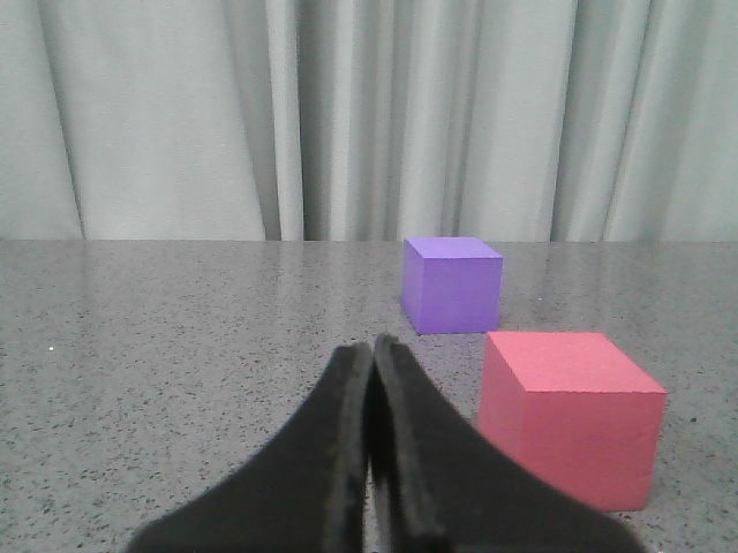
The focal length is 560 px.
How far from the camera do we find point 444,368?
371 mm

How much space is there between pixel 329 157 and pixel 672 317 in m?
0.393

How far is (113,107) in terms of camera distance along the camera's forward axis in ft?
1.999

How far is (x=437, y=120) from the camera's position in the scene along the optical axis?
64.7 cm

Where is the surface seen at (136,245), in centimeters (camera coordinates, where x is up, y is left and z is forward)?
(0.5, 25.3, 61.6)

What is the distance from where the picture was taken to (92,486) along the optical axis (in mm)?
251

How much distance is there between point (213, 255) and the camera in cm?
59.4

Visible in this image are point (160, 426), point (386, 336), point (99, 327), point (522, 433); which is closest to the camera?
point (386, 336)

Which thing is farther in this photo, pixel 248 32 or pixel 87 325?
pixel 248 32

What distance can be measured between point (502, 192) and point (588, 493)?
487mm

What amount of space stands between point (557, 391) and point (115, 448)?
209mm

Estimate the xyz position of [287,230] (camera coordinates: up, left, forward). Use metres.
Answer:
(0.023, 0.097, 0.667)

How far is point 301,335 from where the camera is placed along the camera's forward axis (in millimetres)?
410

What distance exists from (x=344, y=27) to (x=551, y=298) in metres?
0.354

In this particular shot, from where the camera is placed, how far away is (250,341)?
0.399 m

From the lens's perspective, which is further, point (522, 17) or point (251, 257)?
point (522, 17)

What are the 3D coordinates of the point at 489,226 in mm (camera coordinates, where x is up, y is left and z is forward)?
(31, -150, 708)

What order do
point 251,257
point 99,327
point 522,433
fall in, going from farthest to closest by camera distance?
point 251,257
point 99,327
point 522,433

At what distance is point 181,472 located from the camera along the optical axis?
26.3cm

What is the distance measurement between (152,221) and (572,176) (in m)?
0.506

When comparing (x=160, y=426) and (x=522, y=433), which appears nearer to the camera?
(x=522, y=433)

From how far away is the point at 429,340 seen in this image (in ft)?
1.349

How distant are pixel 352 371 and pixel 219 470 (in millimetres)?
191
